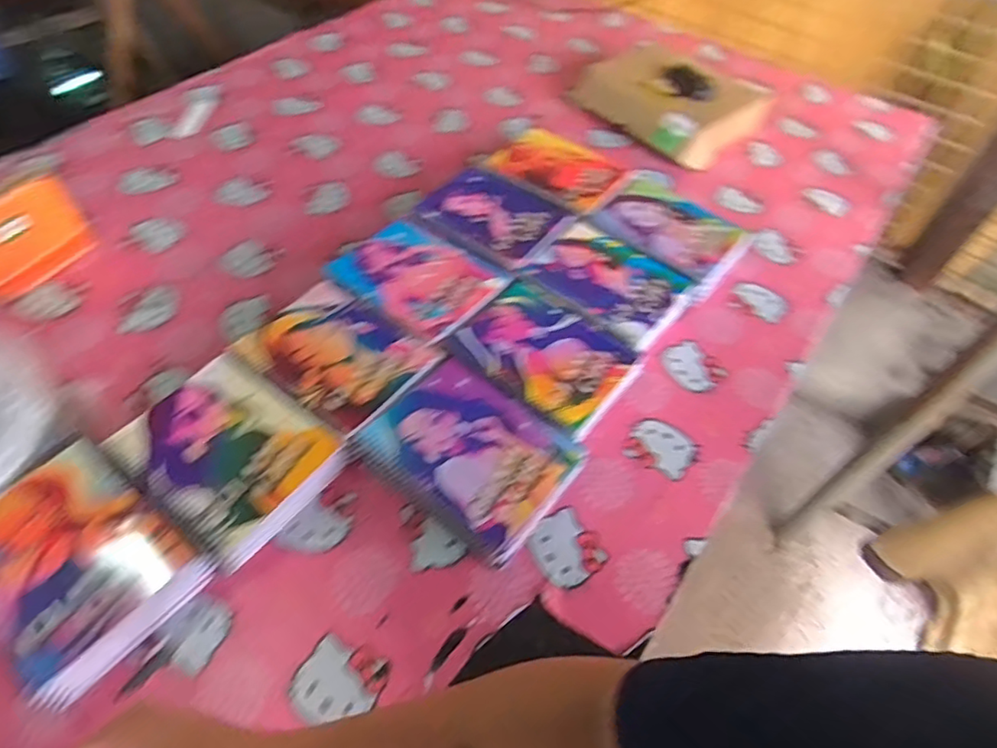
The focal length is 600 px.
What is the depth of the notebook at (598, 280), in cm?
81.2
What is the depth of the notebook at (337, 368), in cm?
71.2
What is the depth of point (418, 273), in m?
0.793
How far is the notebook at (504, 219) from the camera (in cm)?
88.7
